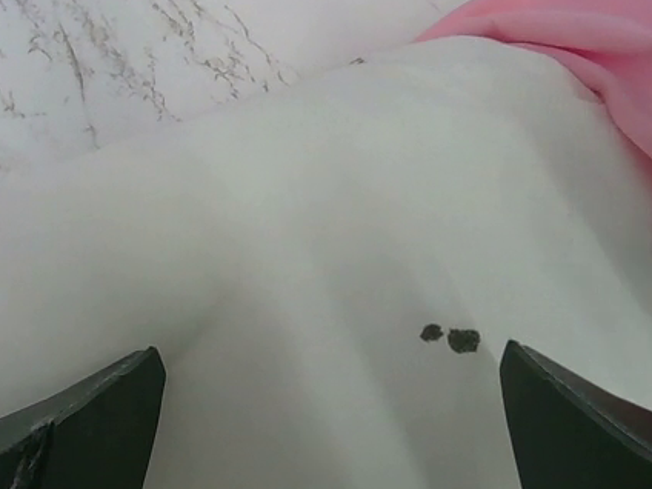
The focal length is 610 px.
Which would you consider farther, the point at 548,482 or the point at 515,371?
the point at 515,371

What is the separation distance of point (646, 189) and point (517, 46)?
79 millimetres

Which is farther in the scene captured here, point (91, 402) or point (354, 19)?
point (354, 19)

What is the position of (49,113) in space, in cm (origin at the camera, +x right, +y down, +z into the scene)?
(-14.3, -6.8, 31.8)

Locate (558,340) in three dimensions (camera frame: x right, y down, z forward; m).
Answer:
(0.067, 0.028, 0.169)

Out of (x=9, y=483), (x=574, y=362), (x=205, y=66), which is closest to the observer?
(x=9, y=483)

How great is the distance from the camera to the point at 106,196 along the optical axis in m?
0.143

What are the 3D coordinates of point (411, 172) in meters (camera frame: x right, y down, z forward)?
(0.026, -0.021, 0.182)

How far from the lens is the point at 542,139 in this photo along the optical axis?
21.4cm

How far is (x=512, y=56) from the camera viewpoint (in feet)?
0.781

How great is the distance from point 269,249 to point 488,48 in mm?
140

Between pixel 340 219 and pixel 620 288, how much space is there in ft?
0.316

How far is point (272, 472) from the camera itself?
13.4 cm

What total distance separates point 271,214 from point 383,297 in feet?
0.117

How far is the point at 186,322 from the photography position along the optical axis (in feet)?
0.463

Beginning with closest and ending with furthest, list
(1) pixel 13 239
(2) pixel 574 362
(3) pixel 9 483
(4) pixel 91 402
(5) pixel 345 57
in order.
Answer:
(3) pixel 9 483 → (4) pixel 91 402 → (1) pixel 13 239 → (2) pixel 574 362 → (5) pixel 345 57

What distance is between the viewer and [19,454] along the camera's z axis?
0.276 feet

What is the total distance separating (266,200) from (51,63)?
0.774 ft

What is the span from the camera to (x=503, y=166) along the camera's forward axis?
0.200 metres

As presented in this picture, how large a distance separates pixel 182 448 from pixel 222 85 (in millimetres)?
288

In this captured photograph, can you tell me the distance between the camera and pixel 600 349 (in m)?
0.173

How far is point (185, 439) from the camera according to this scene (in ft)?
0.448

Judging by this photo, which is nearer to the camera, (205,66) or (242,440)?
(242,440)
